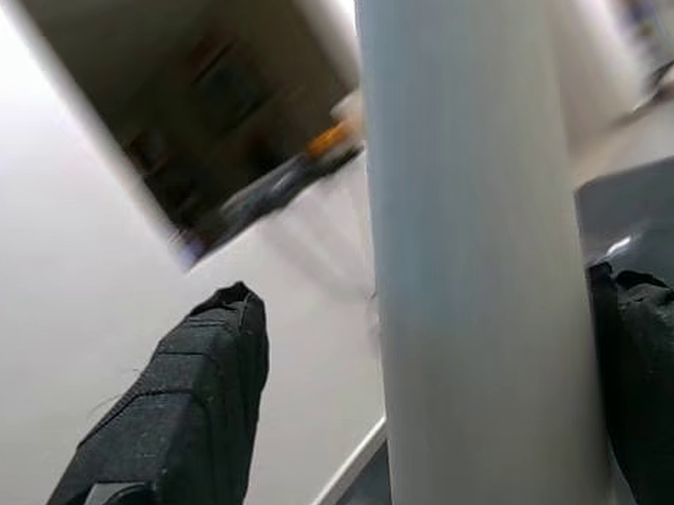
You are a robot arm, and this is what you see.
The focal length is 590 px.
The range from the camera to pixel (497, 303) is 78 millimetres.
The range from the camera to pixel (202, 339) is 80 millimetres.
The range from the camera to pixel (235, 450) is 84 millimetres.
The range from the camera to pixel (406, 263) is 84 millimetres.
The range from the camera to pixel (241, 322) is 90 millimetres.
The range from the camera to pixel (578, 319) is 83 millimetres.
